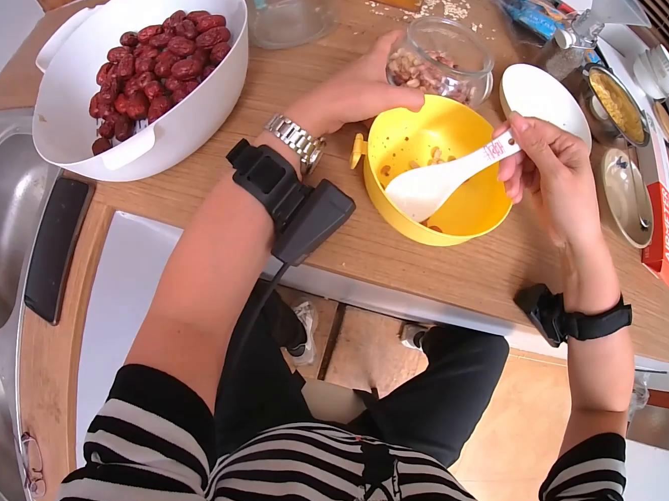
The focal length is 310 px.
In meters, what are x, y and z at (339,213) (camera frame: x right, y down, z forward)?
(0.003, -0.027, 0.230)

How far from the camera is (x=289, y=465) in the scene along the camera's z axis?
19.1 cm

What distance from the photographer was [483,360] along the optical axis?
49.7 cm

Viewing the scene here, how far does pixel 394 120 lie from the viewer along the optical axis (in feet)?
0.891

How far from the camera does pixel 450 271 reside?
266mm

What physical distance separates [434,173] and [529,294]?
14.6cm

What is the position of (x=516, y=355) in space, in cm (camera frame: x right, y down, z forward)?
(76.3, 43.3, 108.6)

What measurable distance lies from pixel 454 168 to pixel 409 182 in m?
0.039

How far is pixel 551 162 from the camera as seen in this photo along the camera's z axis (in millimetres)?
165

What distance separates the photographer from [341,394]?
55.5cm

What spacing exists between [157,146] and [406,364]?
974mm

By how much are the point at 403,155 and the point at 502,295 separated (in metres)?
0.163

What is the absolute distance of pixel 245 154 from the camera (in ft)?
0.705

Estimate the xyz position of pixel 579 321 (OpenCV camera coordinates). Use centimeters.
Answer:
(21.0, 5.9, 20.0)

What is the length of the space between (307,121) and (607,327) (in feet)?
0.957

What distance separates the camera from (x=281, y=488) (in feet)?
0.534

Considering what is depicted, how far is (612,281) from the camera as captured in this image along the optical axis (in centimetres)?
16.9
